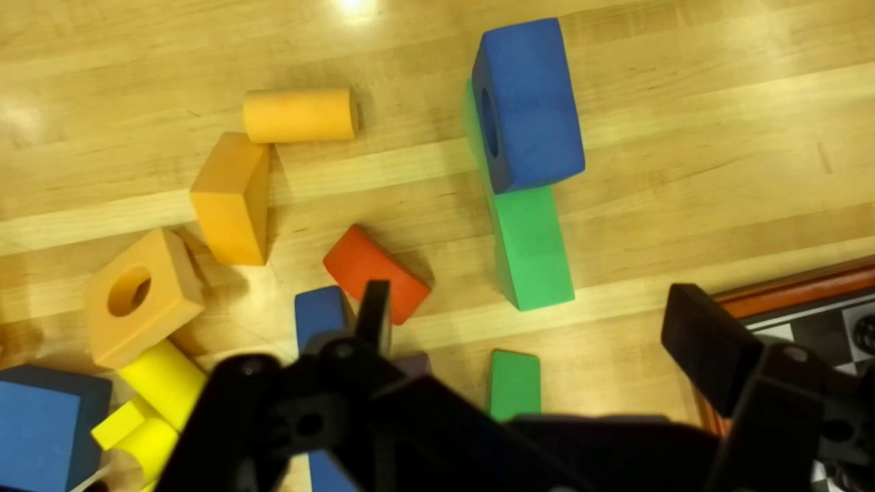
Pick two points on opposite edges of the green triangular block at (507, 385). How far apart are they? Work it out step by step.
Real size ~ 3.8 cm
Edge pixels: (488, 385), (540, 385)
Size in the image = 540 - 488 = 52 px
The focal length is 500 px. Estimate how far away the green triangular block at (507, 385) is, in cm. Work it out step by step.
Distance = focal length * real size / size in the image = 500 * 3.8 / 52 = 36.5 cm
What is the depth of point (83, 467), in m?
0.371
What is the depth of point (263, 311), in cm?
39.2
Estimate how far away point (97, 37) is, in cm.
38.7
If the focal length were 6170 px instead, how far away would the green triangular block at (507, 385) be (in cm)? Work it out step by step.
Distance = focal length * real size / size in the image = 6170 * 3.8 / 52 = 450.9 cm
